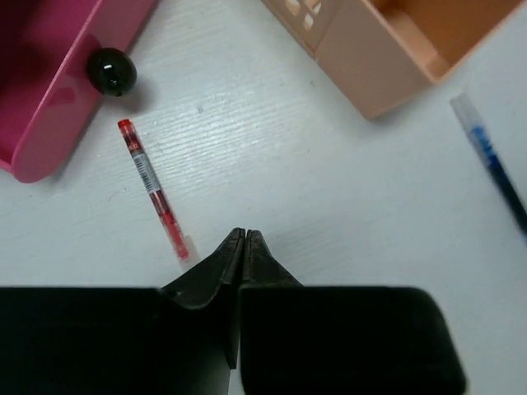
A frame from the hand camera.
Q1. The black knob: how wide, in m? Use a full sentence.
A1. The real width of the black knob is roughly 0.029 m.

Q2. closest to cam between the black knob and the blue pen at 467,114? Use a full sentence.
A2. Weighing the black knob against the blue pen at 467,114 for camera distance, the nearer is the black knob.

